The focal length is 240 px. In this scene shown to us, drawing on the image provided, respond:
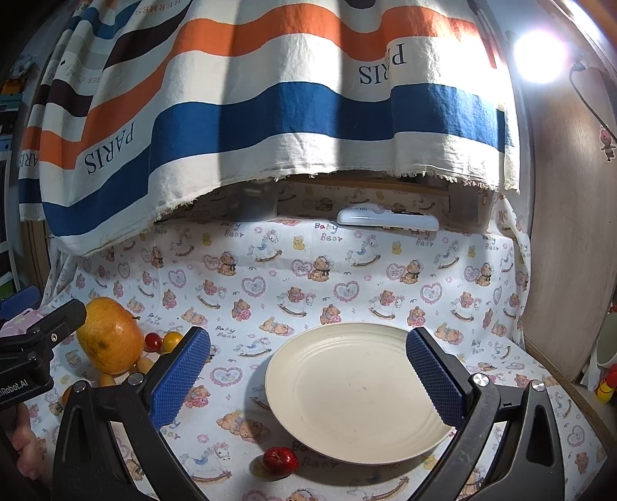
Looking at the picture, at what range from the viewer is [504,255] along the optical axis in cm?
29.0

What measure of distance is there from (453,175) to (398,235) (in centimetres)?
11.1

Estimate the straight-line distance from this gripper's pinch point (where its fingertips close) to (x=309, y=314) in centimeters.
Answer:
20.9

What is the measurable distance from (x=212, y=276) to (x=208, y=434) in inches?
9.01

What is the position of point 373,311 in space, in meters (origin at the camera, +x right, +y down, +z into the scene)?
(0.095, 0.075, 0.330)

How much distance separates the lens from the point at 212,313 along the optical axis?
33.5cm

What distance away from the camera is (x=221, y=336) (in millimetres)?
293

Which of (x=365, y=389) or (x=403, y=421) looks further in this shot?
(x=365, y=389)

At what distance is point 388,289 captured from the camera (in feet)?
1.059

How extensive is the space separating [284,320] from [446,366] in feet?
0.911

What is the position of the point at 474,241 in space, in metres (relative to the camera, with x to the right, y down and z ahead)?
(0.252, -0.028, 0.296)

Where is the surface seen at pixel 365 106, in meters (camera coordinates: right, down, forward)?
(0.085, -0.229, 0.293)

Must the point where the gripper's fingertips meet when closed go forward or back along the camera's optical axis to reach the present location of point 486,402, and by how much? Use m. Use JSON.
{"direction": "back", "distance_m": 0.082}

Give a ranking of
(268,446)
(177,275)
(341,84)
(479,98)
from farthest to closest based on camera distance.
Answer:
1. (177,275)
2. (341,84)
3. (479,98)
4. (268,446)

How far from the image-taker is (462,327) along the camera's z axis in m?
0.293

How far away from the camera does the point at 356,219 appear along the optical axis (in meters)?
0.296

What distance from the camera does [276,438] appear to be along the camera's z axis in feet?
0.504

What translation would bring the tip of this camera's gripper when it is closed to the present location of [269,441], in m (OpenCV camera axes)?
(-0.033, 0.113, 0.021)

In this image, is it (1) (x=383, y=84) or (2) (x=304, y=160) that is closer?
(2) (x=304, y=160)

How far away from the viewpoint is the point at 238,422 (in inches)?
6.55

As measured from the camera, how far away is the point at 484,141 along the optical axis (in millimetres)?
198

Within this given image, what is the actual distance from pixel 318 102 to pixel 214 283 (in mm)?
282

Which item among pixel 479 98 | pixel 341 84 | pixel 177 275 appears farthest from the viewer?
pixel 177 275

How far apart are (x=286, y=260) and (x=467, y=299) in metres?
0.276

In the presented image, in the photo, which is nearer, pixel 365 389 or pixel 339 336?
pixel 365 389

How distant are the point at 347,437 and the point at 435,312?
237 mm

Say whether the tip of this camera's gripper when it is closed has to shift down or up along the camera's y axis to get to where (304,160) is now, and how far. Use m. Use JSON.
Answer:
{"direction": "up", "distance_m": 0.142}
